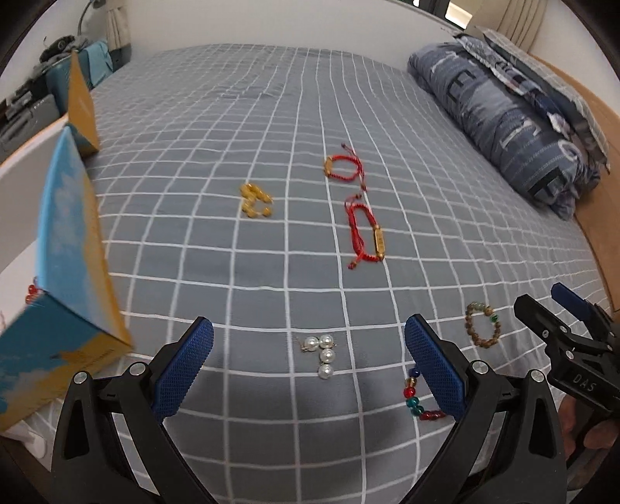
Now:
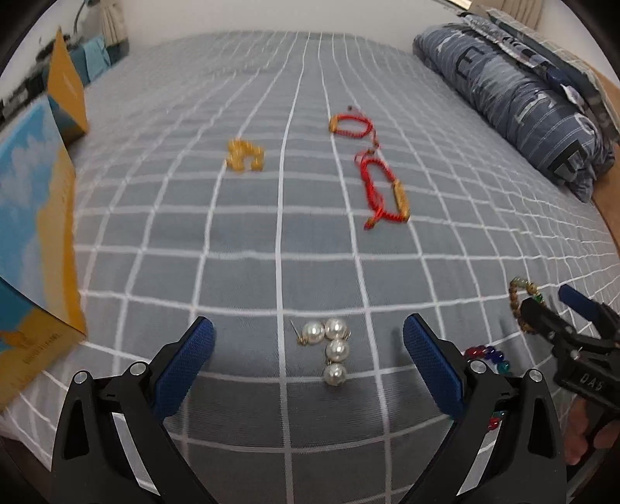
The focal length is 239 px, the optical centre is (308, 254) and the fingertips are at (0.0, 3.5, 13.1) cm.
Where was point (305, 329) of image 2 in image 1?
[306, 341]
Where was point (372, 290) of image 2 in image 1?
[352, 314]
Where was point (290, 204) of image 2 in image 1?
[293, 249]
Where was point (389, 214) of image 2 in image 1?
[368, 256]
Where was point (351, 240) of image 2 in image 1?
[339, 278]
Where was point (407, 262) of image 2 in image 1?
[380, 293]
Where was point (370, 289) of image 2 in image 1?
[350, 313]
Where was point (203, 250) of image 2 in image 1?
[229, 283]
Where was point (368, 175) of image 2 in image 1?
[354, 221]
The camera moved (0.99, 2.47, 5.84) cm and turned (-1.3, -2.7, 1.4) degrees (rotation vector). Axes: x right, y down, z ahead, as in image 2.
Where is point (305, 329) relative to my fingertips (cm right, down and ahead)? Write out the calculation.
In image 1: (306, 341)
Lens distortion: small
With the camera's turn undone = (306, 341) rotated by (1.3, 2.7, -1.4) degrees = (319, 335)
Disparity in x = 319 − 305 = 14 px
Pixels from centre = 319 − 308 = 11 px
Depth = (focal length × move right − pixels from centre × move ahead) / disparity = (239 × 0.99 − 11 × 5.84) / 14 = (236.61 − 64.24) / 14 = 172.37 / 14 = 12.3 cm
Right of the camera = (x − centre x) × depth / focal length = (305 − 308) × 12.3 / 239 = -0.2 cm
Down from the camera = (y − centre y) × depth / focal length = (329 − 254) × 12.3 / 239 = 3.9 cm
Offset = (right, down, depth) − fingertips = (-0.2, 3.9, 12.3) − (0.0, 3.5, 13.1) = (-0.2, 0.4, -0.8) cm
If I closed now, would that point be between the fingertips? yes
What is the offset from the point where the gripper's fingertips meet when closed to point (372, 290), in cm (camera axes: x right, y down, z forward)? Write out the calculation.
In image 1: (352, 314)
Lens distortion: too large to triangulate
Estimated depth ≈ 14.0 cm
Right of the camera ≈ 3.9 cm
Down from the camera ≈ 2.2 cm
Offset = (right, down, depth) − fingertips = (3.9, 2.2, 14.0) − (0.0, 3.5, 13.1) = (3.9, -1.3, 0.9) cm
If I closed now, would that point be between the fingertips? maybe
